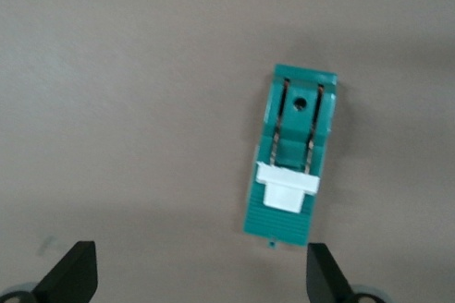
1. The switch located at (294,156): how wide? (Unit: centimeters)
4.4
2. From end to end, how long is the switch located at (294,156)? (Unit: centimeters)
12.3
